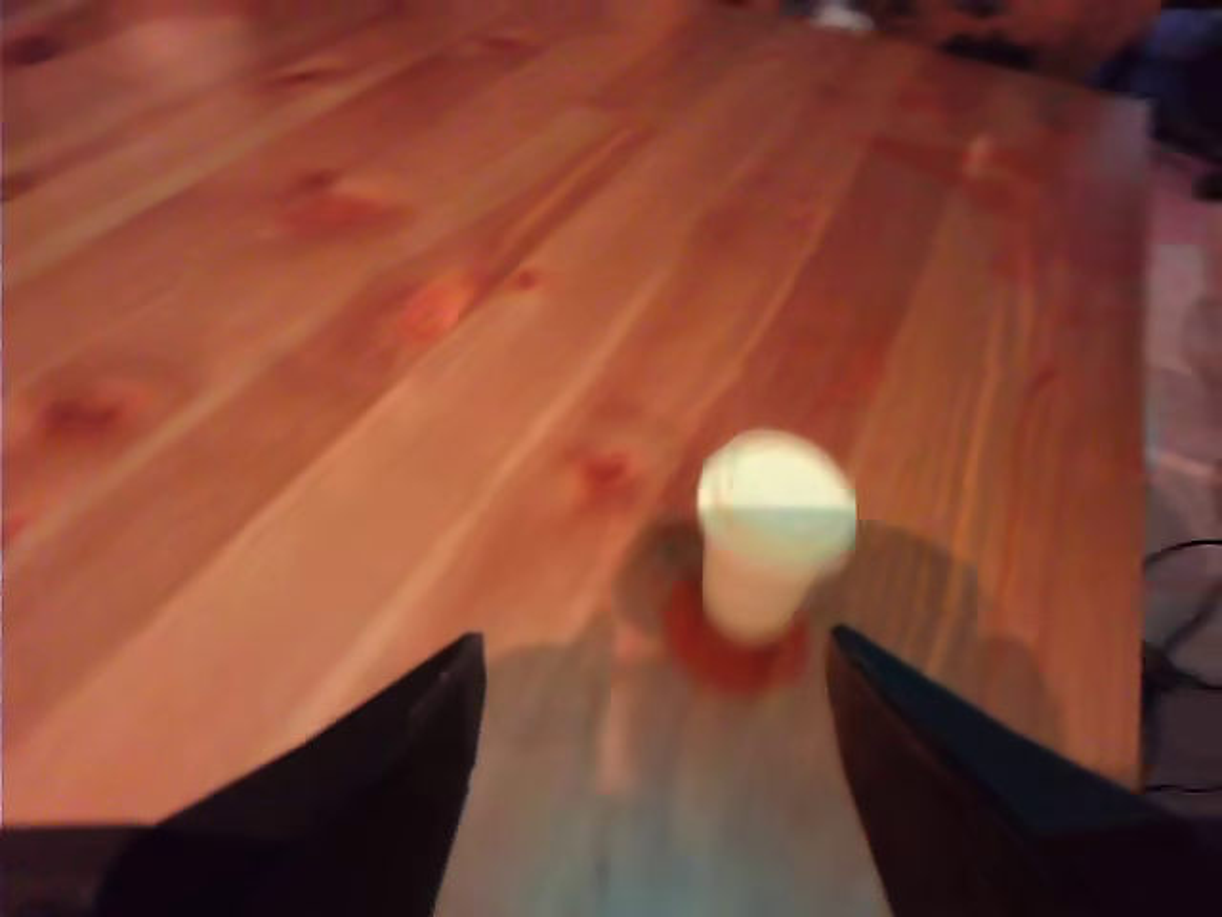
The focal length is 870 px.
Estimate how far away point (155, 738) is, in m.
0.190
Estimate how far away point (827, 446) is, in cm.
27.6
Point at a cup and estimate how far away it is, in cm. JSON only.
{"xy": [774, 501], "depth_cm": 20.3}
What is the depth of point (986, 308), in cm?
34.1
